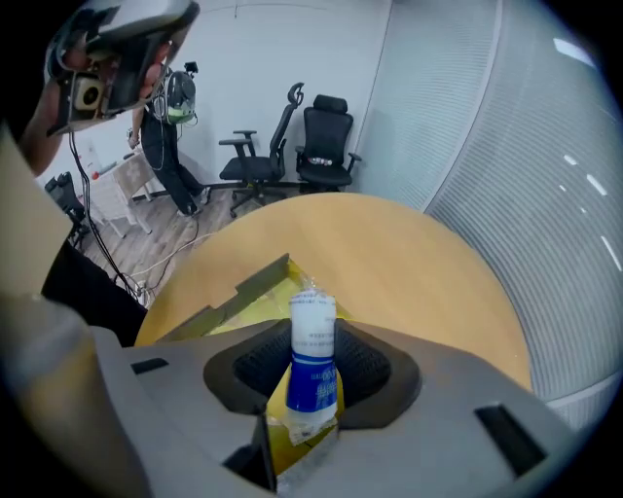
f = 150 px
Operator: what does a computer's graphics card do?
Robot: it renders the images and video that get shown on the screen.
Operator: Is it the point at column 179, row 257 or the point at column 239, row 298 that's farther from the camera?
Robot: The point at column 179, row 257
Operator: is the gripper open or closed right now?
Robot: closed around an object
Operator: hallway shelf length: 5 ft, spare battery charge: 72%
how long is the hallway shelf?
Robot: 5 ft
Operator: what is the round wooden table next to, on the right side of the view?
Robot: a ribbed glass wall
Operator: Tell me how far into the scene the tube at column 314, row 349 sits, measured from the camera. In centimeters, please. Don't use digits.
Robot: Nine centimetres
Operator: Give an estimate of the distance between the point at column 239, row 298 and the point at column 307, row 331. In centimeters, please. Don't use digits.
Robot: Eleven centimetres
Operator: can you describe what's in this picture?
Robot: a fisheye view of an office-like room where a gripper is at a round wooden table, with two black chairs and a person in dark pants in the background.
